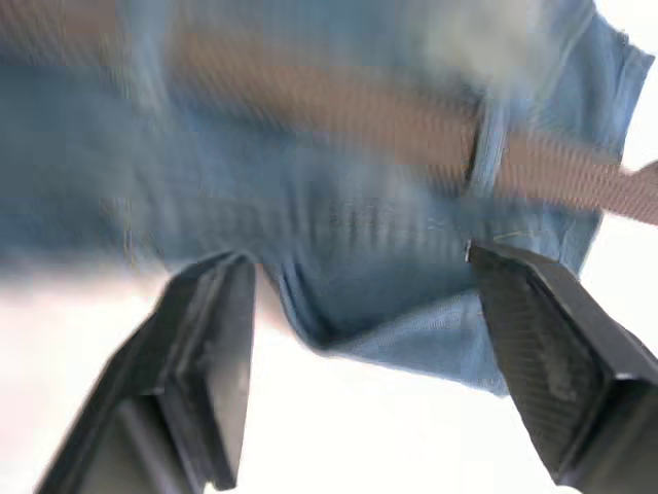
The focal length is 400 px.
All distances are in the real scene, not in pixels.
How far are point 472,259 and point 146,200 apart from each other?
9.5cm

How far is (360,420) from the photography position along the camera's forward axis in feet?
0.475

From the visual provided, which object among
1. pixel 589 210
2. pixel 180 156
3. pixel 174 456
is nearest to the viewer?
pixel 174 456

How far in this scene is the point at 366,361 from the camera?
0.484 ft

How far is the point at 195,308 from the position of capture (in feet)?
0.221

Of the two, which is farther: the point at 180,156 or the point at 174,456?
the point at 180,156

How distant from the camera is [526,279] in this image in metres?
0.072

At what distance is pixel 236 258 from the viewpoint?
0.085m

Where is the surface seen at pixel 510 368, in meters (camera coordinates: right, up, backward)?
(0.037, -0.025, -0.080)

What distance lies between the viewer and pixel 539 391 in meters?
0.070

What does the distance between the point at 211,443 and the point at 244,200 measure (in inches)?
3.20

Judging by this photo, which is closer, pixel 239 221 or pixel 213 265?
pixel 213 265

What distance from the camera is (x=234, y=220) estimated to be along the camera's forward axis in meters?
0.130

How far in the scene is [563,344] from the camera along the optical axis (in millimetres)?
63

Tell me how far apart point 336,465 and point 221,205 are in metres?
0.097

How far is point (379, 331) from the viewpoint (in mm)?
147

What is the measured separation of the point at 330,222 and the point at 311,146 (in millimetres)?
28

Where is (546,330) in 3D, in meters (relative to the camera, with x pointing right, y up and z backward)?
(0.037, -0.015, -0.067)

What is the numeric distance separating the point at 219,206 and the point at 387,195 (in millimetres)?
60

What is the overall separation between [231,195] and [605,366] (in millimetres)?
107

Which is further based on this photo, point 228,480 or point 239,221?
point 239,221

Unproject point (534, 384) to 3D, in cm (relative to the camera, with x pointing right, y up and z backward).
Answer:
(3.7, -2.5, -7.1)

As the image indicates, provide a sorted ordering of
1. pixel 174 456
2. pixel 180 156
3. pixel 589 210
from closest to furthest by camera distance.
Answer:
pixel 174 456 → pixel 180 156 → pixel 589 210
